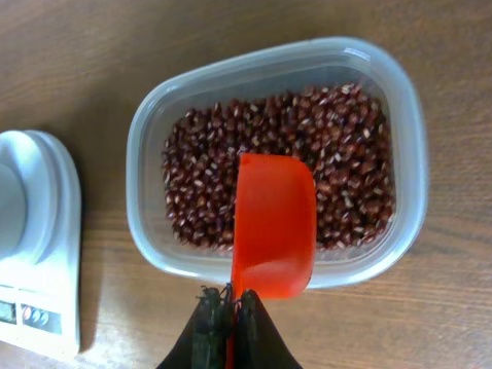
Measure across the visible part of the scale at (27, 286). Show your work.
Actual size ≈ 22.1 cm
Opposite edges: (27, 349), (30, 130)
Size in the image = sqrt((30 - 27)^2 + (349 - 130)^2) = 219 px
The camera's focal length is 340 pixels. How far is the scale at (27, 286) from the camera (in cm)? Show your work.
Depth = focal length * actual size / size in the image = 340 * 22.1 / 219 = 34.3 cm
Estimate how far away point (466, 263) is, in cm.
18.5
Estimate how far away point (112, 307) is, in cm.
30.5
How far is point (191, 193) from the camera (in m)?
0.215
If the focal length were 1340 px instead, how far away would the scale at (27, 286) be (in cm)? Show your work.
Depth = focal length * actual size / size in the image = 1340 * 22.1 / 219 = 135.2 cm
